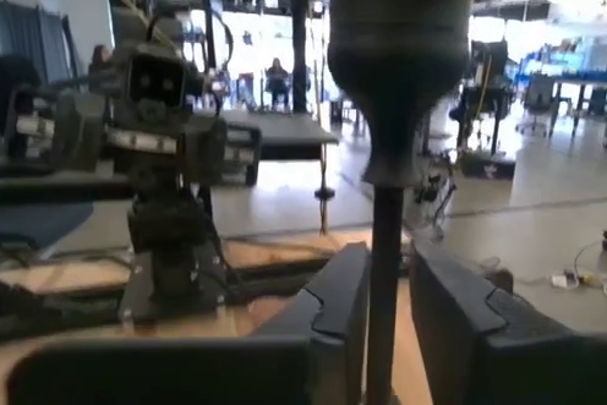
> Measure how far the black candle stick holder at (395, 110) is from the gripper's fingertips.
Measured from the fingertips, the black candle stick holder at (395, 110) is 4.3 cm away.
